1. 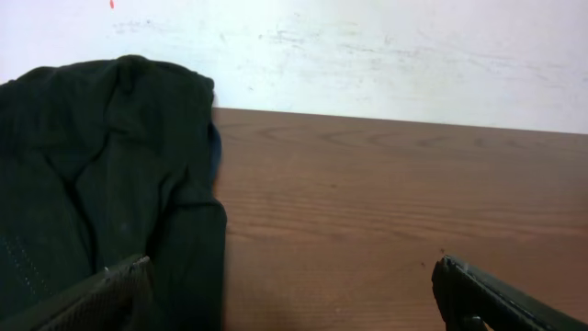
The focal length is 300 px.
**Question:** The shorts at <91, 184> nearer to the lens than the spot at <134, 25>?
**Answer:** yep

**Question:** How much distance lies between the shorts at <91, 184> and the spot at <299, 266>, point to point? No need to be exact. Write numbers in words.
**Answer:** twenty-one centimetres

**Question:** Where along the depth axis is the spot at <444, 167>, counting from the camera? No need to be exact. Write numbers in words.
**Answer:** fifty-one centimetres

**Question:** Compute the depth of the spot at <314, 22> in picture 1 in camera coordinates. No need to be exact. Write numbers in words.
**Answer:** fifty-three centimetres

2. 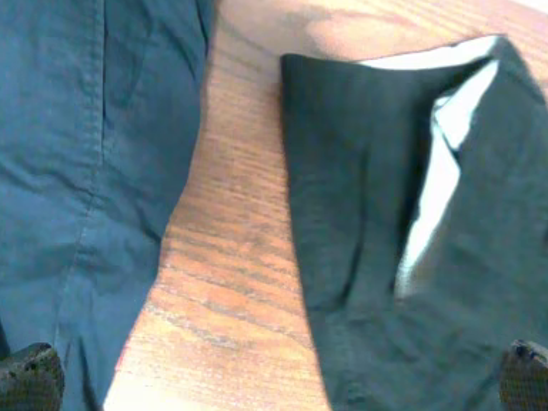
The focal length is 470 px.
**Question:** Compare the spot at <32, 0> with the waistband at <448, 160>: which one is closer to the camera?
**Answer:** the spot at <32, 0>

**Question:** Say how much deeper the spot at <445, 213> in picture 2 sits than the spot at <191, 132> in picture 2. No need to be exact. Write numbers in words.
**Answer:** six centimetres

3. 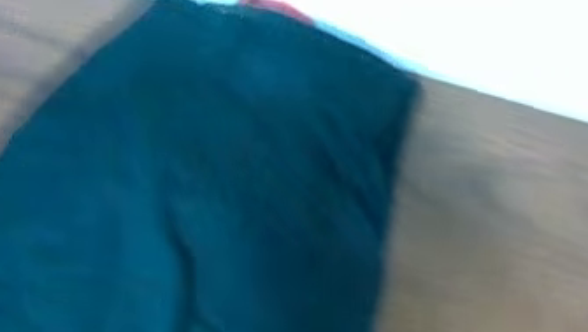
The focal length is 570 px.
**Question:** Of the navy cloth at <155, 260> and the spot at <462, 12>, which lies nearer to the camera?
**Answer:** the navy cloth at <155, 260>

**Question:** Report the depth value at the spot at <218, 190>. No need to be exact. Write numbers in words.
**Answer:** thirty-five centimetres

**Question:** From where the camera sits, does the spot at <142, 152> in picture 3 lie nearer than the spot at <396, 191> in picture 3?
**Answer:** yep

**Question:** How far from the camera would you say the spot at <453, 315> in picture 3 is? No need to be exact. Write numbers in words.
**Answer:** thirty-eight centimetres

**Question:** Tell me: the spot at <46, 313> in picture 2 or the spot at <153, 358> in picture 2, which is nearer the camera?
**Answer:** the spot at <46, 313> in picture 2

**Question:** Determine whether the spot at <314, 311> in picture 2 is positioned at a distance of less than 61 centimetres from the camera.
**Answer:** yep

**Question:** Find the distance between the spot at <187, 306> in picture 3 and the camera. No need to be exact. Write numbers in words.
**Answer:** thirty-three centimetres

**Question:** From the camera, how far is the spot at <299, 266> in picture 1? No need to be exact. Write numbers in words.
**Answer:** twenty-nine centimetres

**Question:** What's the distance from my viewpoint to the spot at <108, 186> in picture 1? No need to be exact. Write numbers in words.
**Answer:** twenty-seven centimetres

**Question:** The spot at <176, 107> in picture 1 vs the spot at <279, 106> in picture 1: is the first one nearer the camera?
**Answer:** yep

